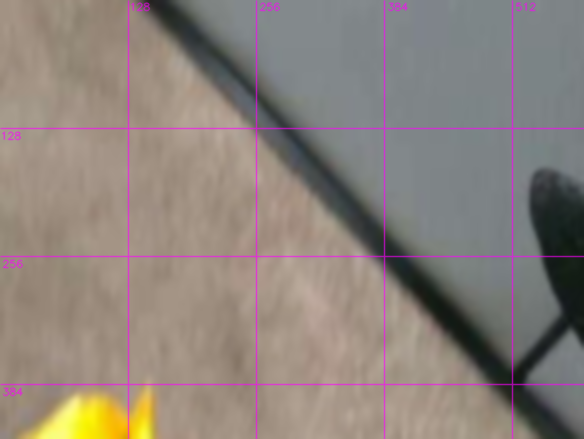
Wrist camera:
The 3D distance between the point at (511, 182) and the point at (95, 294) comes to 8.9 inches.
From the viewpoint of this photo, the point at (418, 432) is 14.3 inches away.
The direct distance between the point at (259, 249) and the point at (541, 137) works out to 5.8 inches.
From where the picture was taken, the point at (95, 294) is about 12.0 inches away.
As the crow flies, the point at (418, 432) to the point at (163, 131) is 6.8 inches.
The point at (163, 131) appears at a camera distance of 15.2 inches.
